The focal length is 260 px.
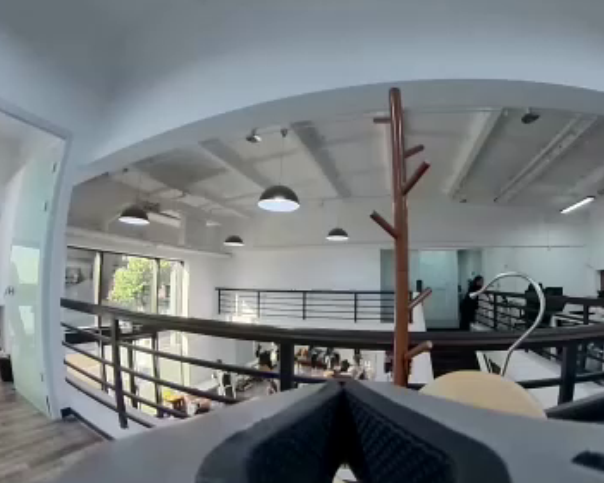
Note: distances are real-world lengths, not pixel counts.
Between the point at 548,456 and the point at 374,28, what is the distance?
1.76m

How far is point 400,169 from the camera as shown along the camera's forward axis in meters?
0.61

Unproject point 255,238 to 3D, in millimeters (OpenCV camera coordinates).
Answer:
(-1217, -94, 6816)

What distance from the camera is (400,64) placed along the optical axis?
1.13 meters

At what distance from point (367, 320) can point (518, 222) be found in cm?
439.6

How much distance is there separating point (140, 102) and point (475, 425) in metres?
2.59

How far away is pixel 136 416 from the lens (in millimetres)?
1521

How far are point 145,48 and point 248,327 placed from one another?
2.75 m

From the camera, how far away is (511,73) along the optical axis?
925 mm

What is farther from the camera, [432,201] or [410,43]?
[432,201]

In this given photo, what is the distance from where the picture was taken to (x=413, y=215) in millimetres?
5734

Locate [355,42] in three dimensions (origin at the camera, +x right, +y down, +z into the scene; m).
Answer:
(0.265, -1.120, 1.240)

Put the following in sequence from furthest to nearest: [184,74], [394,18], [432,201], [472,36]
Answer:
[432,201]
[184,74]
[394,18]
[472,36]

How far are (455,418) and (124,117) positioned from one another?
2.65 meters

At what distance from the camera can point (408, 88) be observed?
3.797 ft

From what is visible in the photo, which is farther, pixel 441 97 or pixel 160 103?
pixel 160 103

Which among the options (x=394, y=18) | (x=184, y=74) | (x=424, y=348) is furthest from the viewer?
(x=184, y=74)

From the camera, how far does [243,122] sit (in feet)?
5.11

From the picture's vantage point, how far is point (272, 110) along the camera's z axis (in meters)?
1.44

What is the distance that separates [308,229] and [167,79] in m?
4.86

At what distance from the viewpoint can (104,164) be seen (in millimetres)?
2015

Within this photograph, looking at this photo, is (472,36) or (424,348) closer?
(424,348)

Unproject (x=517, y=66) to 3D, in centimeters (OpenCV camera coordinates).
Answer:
(104.8, -92.1, 91.5)
